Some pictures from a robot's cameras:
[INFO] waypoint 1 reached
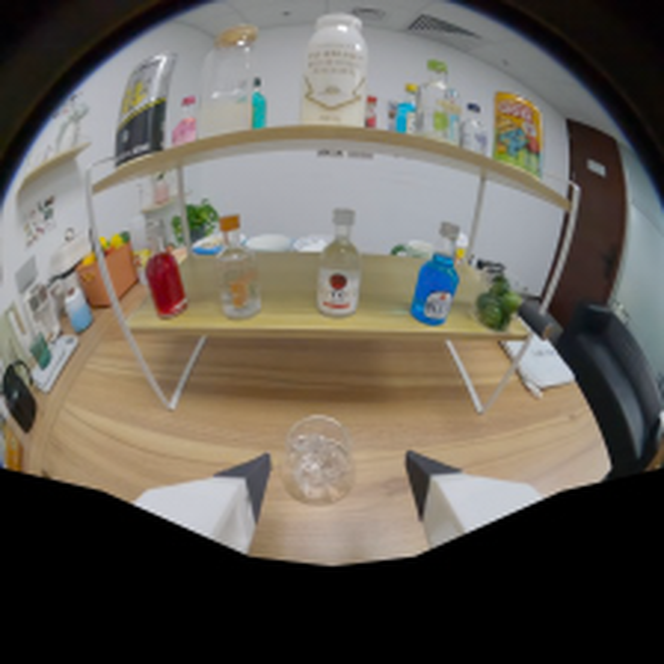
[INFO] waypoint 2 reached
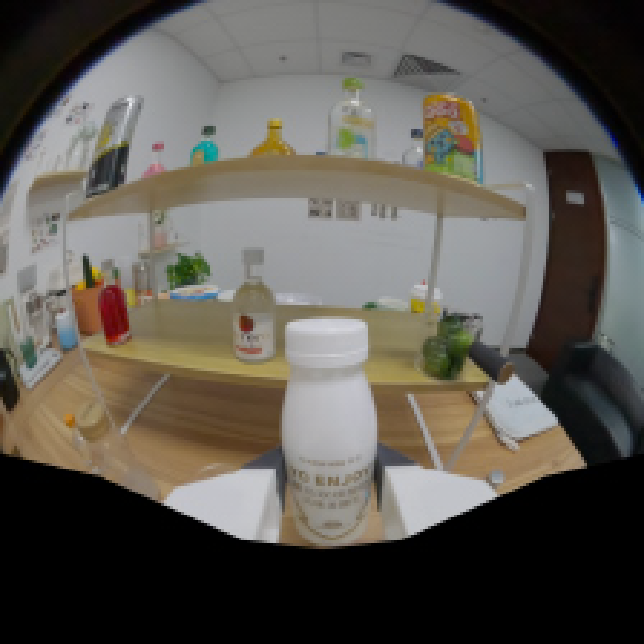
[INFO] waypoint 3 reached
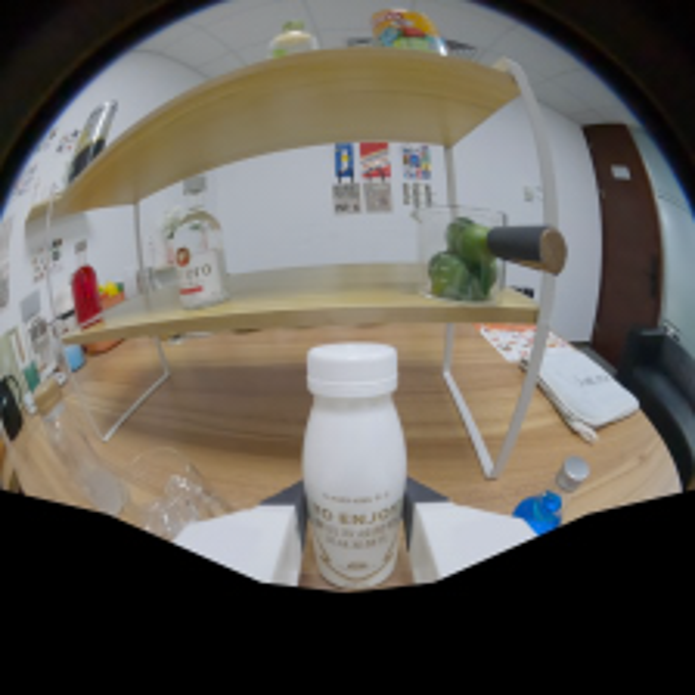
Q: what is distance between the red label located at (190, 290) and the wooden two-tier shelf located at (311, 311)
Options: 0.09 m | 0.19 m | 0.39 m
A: 0.09 m
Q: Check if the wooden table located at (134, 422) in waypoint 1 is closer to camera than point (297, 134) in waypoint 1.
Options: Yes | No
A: No
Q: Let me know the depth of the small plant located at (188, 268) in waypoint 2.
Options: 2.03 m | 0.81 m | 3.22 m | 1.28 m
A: 1.28 m
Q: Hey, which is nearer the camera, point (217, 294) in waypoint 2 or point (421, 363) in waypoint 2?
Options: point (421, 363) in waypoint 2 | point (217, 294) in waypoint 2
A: point (421, 363) in waypoint 2
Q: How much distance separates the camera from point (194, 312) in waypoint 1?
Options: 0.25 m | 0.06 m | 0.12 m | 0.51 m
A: 0.25 m
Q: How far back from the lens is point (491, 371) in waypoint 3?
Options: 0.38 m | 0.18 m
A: 0.38 m
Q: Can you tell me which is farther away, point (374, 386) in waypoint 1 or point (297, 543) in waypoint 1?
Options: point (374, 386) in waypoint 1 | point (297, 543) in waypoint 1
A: point (374, 386) in waypoint 1
